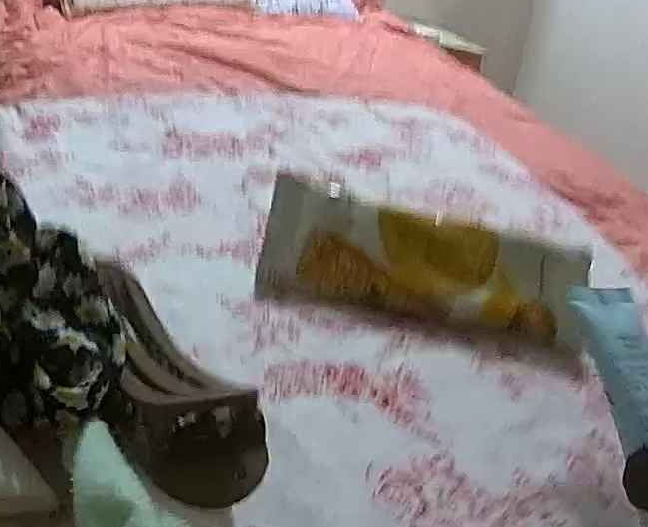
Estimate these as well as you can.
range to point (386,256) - 24 cm.
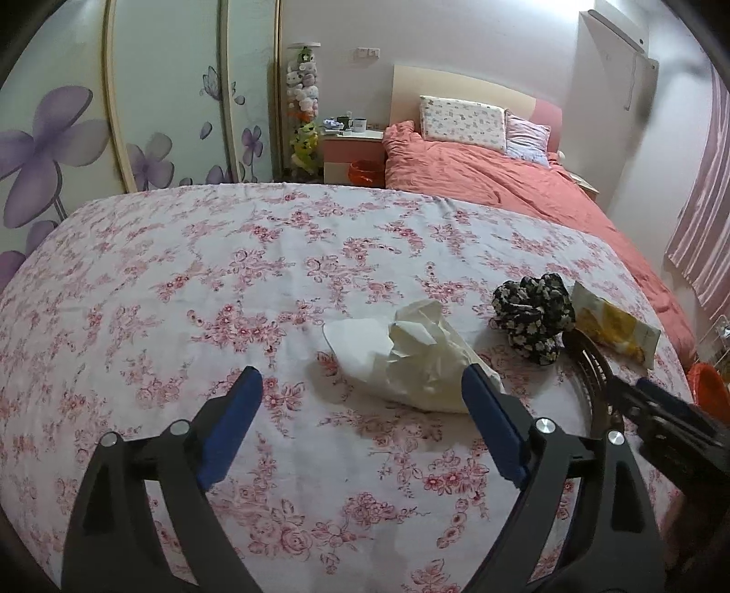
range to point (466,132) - 160 cm.
